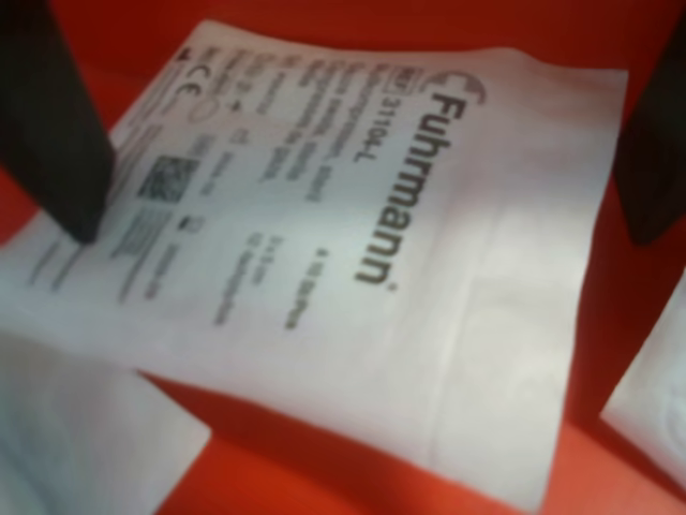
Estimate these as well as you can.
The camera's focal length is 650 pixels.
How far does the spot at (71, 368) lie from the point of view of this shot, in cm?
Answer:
Looks like 10.1 cm.
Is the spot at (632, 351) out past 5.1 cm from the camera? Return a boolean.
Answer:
true
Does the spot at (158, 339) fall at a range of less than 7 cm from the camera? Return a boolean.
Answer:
false
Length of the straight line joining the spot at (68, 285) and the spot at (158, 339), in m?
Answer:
My estimate is 0.018 m.
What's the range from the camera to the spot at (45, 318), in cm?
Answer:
Close to 10.1 cm.
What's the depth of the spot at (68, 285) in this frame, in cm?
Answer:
10.2 cm from the camera.
